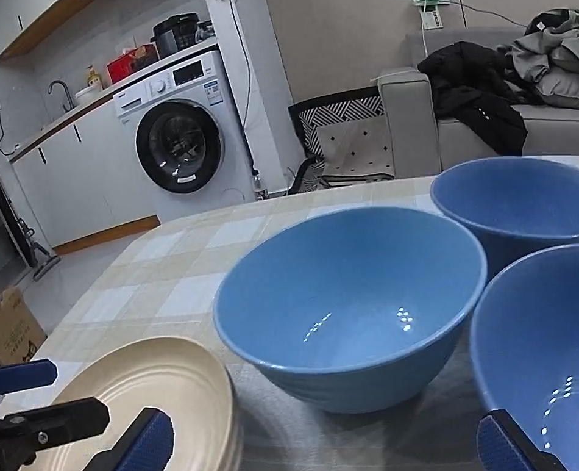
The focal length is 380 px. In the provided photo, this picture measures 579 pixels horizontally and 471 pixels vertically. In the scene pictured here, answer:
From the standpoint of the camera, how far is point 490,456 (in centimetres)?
8.0

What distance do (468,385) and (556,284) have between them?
0.314ft

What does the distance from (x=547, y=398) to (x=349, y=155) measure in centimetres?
231.7

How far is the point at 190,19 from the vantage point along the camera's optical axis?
1.983 m

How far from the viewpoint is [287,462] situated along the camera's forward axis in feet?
0.701

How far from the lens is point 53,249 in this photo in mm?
2738

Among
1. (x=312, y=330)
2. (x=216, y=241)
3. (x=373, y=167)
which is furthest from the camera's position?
(x=373, y=167)

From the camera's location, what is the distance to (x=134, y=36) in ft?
7.513

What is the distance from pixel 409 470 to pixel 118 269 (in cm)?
56.4

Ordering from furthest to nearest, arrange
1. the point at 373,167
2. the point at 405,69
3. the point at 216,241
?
the point at 373,167
the point at 405,69
the point at 216,241

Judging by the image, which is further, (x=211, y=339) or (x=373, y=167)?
(x=373, y=167)

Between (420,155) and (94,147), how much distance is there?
1961 mm

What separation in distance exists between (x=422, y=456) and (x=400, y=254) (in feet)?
0.521

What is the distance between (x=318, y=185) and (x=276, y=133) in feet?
1.291

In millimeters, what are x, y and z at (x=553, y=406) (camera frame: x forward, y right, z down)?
(166, 159, 96)

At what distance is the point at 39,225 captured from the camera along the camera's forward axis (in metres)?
2.635

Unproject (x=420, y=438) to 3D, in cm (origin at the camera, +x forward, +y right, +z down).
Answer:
(20.2, 8.4, 12.8)

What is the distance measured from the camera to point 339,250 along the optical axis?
0.315 meters

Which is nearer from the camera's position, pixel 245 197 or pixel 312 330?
pixel 312 330

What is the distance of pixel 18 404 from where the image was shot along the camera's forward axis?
349 millimetres

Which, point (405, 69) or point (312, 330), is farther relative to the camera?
point (405, 69)

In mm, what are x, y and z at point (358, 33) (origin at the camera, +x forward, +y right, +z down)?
(2028, 380, -1256)

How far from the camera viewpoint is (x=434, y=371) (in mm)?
191
